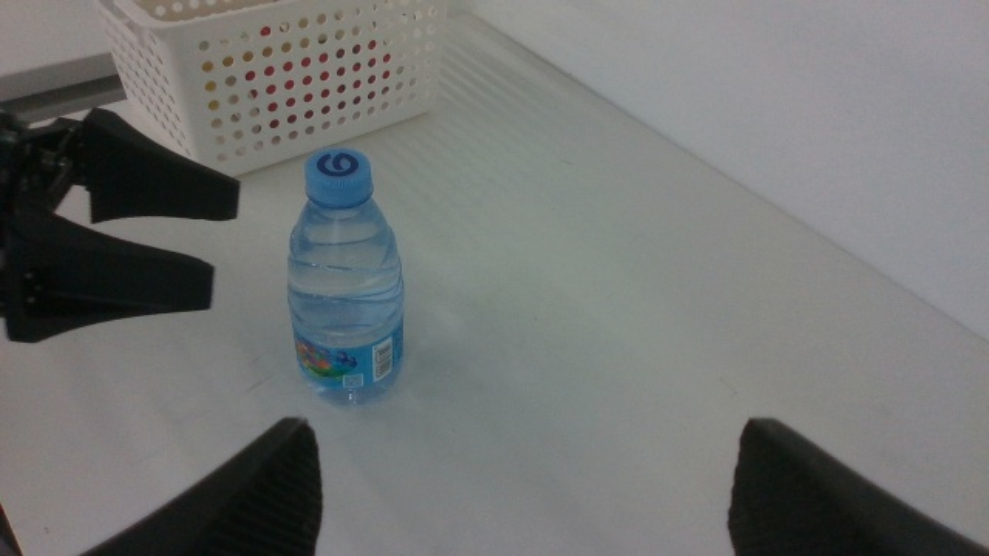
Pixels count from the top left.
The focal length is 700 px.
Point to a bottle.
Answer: (348, 294)
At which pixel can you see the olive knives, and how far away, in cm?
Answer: No olive knives in view.
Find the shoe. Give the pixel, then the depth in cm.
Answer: Can't see any shoe.
